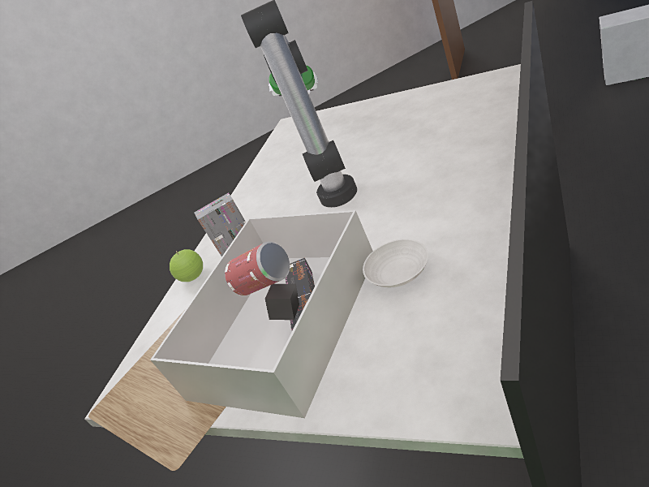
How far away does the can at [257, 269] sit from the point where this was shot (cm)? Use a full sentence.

In this image, the depth of the can at [257, 269] is roughly 95.6 cm.

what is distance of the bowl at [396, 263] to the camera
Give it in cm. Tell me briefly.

The scene depth at the bowl at [396, 263] is 107.9 cm.

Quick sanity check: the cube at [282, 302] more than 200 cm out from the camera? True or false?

false

